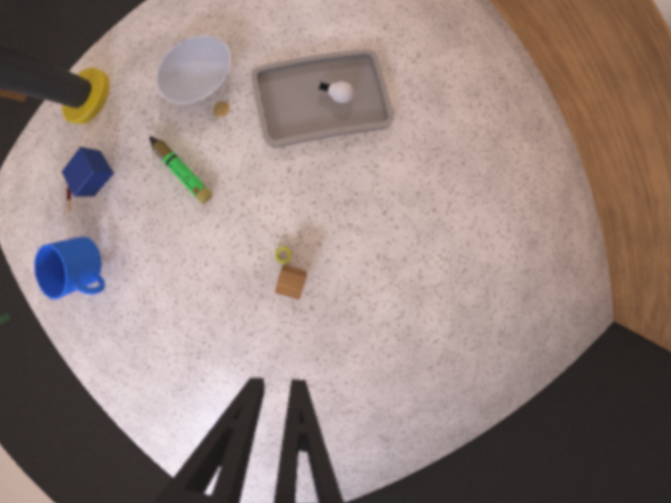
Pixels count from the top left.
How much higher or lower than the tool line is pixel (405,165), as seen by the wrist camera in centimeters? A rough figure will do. up 10
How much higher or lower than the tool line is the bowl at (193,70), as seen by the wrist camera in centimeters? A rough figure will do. up 24
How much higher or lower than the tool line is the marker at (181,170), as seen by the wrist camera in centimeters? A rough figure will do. up 10
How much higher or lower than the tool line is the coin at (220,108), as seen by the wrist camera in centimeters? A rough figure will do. up 17
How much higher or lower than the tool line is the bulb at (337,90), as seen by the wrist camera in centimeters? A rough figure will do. up 18
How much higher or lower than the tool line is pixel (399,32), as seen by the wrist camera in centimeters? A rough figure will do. up 30
